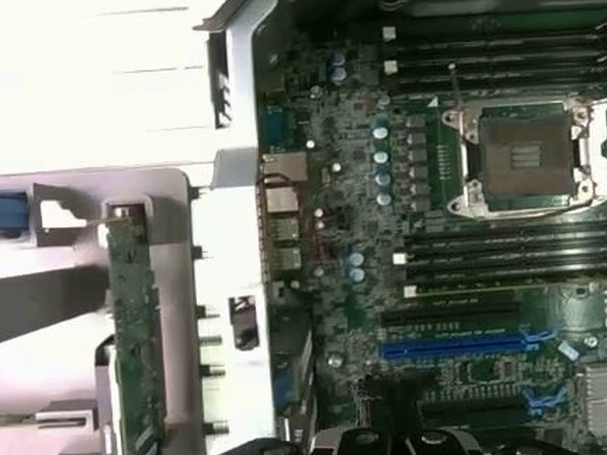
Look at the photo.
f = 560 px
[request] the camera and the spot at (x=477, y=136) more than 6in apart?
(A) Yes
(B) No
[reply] A
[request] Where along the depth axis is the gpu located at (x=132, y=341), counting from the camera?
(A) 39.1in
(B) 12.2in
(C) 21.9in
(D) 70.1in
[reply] B
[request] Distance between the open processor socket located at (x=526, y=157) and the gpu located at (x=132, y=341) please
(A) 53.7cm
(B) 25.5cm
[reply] B
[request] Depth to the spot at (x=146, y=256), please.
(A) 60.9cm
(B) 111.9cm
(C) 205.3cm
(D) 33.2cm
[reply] D
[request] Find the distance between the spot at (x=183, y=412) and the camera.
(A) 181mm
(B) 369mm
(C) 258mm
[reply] B
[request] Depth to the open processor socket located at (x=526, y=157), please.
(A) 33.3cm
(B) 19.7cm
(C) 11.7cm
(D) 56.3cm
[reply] A
